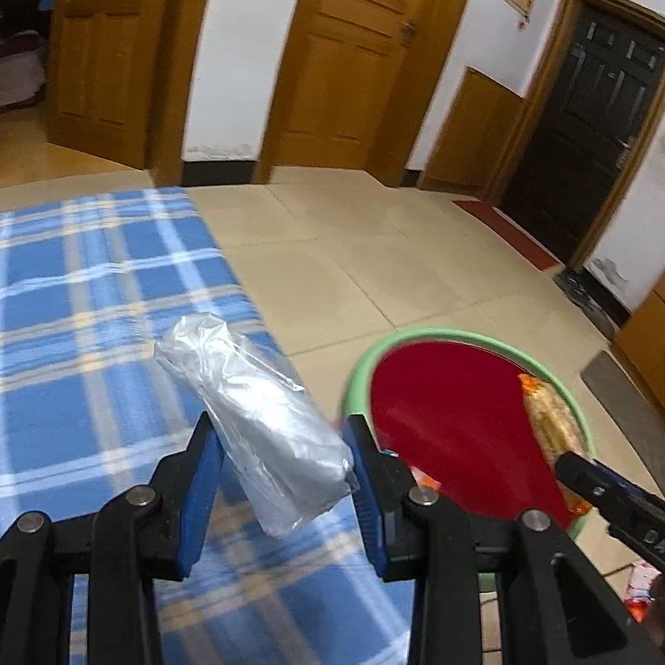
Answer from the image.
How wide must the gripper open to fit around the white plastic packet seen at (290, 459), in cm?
3 cm
